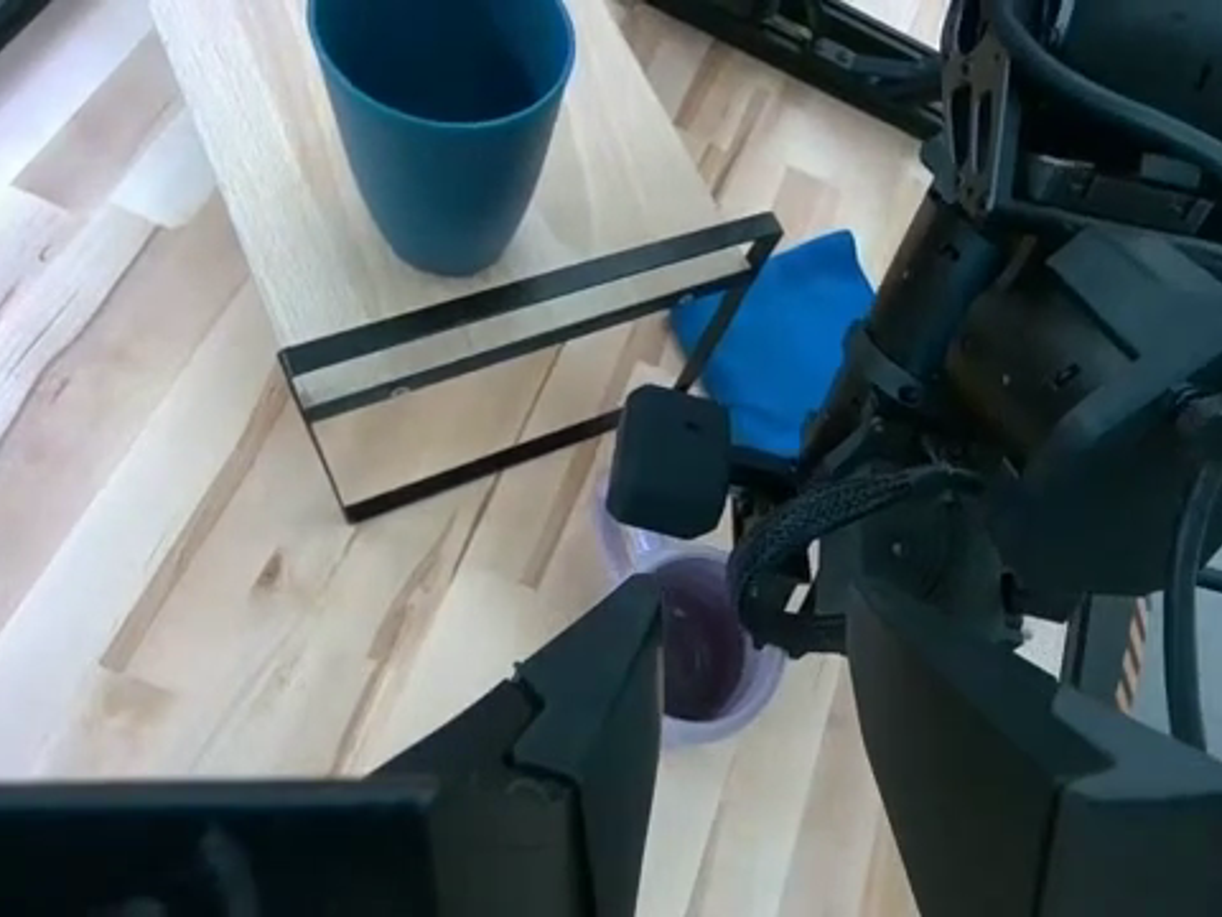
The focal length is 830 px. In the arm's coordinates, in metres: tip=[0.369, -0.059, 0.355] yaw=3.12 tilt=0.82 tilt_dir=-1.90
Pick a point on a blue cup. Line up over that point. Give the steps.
Blue cup: pixel (449, 67)
Spot straight below the gripper: (495, 777)
Error right in the image ≈ -0.059 m
Error up in the image ≈ 0.226 m
Image right, in the arm's axes = (cos(yaw), sin(yaw)) = (cos(3.12), sin(3.12)) = (-1.000, 0.022)
Image up, in the arm's axes = (-sin(yaw), cos(yaw)) = (-0.022, -1.000)
Move = error right × image right + error up × image up = -0.059 × (-1.000, 0.022) + 0.226 × (-0.022, -1.000) = (0.054, -0.227) m
Goal = tip + move = (0.369, -0.059) + (0.054, -0.227) = (0.423, -0.286) m
Length of the move = √(0.054² + (-0.227)²) = 0.233 m
Already lined up (within 0.02 m)? 0.233 ≥ 0.02, so no
